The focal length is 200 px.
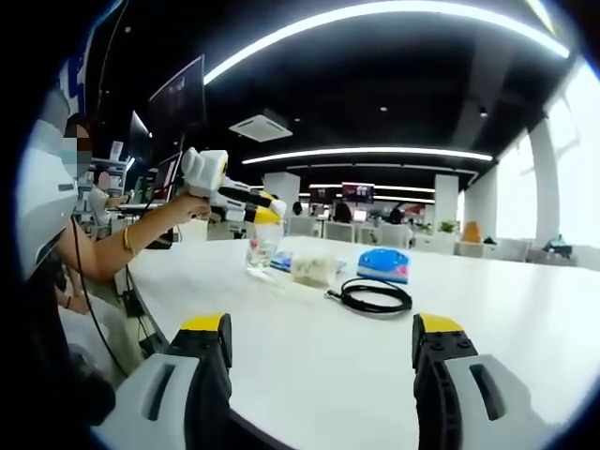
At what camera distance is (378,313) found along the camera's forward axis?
280 mm

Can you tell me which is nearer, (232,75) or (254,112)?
(232,75)

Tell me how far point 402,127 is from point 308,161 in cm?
290.5

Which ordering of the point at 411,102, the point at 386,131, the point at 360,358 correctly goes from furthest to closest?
1. the point at 386,131
2. the point at 411,102
3. the point at 360,358

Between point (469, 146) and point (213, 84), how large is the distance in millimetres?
5302

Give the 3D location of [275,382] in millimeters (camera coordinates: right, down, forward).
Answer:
(-36, 128, 127)

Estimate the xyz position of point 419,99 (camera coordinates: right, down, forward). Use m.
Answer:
(1.642, -2.090, 2.434)

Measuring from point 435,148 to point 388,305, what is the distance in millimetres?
4709

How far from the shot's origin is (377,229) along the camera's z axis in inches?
129.55

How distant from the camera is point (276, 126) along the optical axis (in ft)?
11.495

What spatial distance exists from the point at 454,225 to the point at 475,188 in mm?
2216

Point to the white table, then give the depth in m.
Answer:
(309, 347), 0.187 m

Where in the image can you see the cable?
(370,298)

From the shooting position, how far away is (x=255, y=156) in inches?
206.08

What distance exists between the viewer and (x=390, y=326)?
0.238 m

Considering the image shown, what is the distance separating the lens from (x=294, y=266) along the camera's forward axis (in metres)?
0.413

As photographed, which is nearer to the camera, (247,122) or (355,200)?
(247,122)

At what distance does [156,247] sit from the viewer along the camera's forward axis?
47.8 centimetres

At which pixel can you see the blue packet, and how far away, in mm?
(383,265), 471 mm

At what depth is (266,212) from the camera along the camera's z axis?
0.349m
